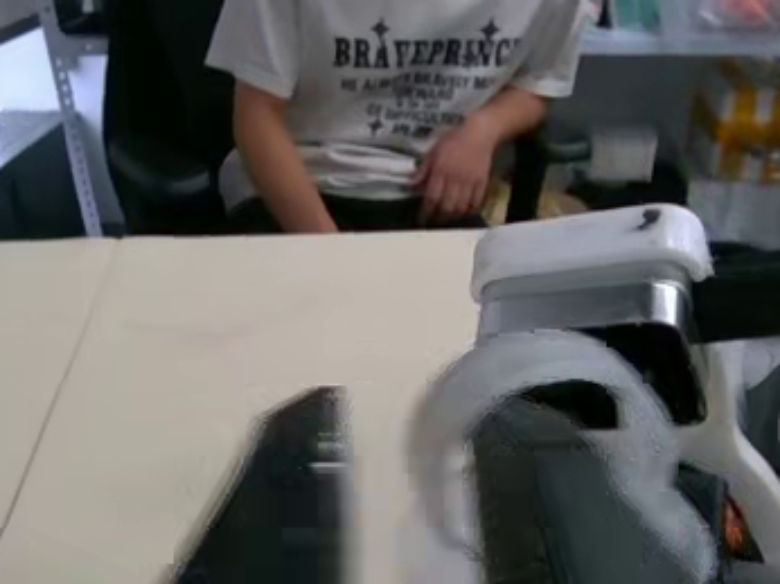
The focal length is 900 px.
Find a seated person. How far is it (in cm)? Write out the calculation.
Position in the image: (415, 23)
Edge pixels: (219, 20), (585, 20)
Size in the image = 585 - 219 = 366 px
Real size ≈ 49.9 cm
Depth = focal length * real size / size in the image = 900 * 49.9 / 366 = 122.7 cm
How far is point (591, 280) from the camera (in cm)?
16.8
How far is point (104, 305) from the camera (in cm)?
64.2
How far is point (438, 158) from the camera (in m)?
1.21
